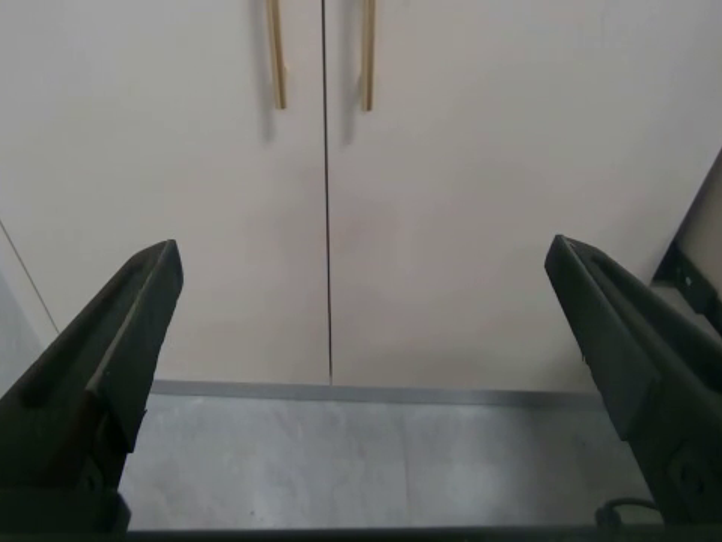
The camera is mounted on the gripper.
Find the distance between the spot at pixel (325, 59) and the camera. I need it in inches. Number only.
18.7
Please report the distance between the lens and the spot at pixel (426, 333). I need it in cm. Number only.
73.7
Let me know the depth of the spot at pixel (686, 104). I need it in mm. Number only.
508
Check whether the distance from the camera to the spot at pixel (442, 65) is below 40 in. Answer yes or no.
Yes
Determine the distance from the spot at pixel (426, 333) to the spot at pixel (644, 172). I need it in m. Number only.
0.347
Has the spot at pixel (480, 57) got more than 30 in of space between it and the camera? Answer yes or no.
No
